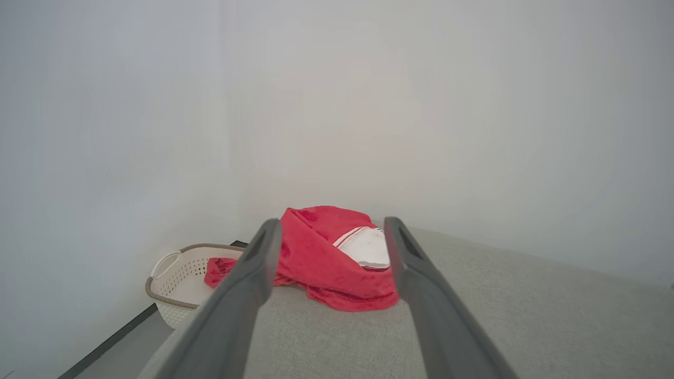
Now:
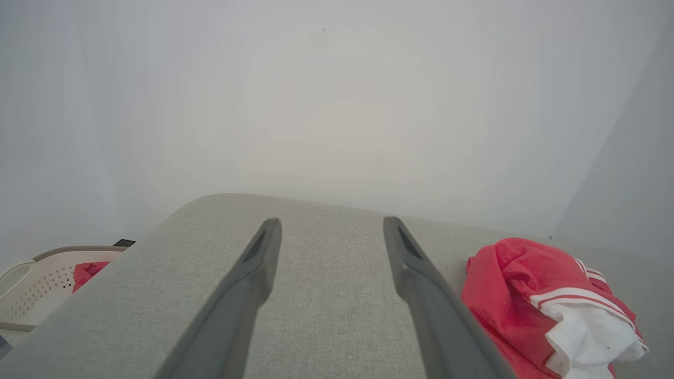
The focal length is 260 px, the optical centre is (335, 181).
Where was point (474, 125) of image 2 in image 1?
[580, 153]
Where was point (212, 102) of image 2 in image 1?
[318, 132]
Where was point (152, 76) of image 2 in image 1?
[273, 112]
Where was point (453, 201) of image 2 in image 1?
[553, 234]
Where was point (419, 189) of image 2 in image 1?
[514, 218]
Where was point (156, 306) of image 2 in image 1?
[286, 300]
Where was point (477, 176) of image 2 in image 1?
[584, 209]
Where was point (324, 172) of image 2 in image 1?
[412, 196]
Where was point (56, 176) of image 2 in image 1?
[200, 188]
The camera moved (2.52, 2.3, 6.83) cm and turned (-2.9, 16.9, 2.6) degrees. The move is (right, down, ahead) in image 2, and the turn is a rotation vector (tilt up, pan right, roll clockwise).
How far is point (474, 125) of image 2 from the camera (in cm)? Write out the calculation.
Same point in image 1: (580, 153)
Lens distortion: too large to triangulate
Estimated depth ≈ 63.3 cm
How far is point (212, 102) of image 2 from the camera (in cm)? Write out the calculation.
Same point in image 1: (318, 132)
Lens distortion: small
Without the rotation = (318, 132) rotated by (2.9, -16.9, -2.6) degrees = (234, 117)
Shift in x = 234 − 212 = 22 px
Pixels from centre = 234 − 335 = -101 px
Depth = (focal length × move right − pixels from centre × move ahead) ÷ shift = (260 × 2.52 − (-101) × 6.83) ÷ 22 = (655.2 − (-689.83)) ÷ 22 = 1345.03 ÷ 22 = 61.1 cm
